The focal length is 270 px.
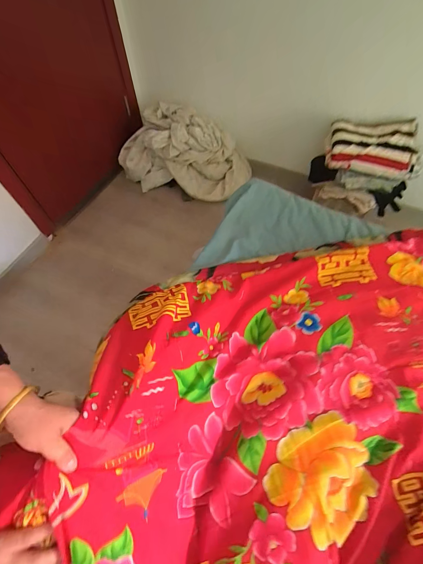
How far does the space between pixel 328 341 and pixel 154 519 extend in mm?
496

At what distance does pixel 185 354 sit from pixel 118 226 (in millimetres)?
1029

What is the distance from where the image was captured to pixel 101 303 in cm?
121.6

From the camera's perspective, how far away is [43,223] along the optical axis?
4.097 ft

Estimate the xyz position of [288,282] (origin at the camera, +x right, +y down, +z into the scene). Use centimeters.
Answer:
(21.1, 0.2, 73.6)

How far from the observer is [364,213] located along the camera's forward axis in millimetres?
1197

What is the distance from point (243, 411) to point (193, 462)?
0.140 m

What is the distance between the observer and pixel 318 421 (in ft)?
1.786

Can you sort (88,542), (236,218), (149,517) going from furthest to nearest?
(236,218)
(149,517)
(88,542)

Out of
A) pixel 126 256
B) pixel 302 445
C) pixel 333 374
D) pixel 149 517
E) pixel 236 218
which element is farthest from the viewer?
pixel 126 256

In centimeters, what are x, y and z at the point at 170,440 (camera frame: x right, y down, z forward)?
(-7.3, 28.4, 47.9)

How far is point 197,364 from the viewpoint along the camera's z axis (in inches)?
22.65

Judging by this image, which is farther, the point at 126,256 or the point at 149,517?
the point at 126,256

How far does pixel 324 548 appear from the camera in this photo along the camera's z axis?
1.471 ft

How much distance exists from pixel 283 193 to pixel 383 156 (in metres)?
0.481

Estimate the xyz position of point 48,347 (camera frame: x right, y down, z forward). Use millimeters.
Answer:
(-681, 272, 1113)

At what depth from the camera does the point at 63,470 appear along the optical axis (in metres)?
0.333

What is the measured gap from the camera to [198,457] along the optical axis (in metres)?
0.515

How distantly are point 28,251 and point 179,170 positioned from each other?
84.3 centimetres

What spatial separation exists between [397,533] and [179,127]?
57.63 inches

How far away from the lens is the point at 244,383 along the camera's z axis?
0.604 m

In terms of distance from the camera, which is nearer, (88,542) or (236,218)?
(88,542)

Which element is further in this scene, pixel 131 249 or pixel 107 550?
pixel 131 249
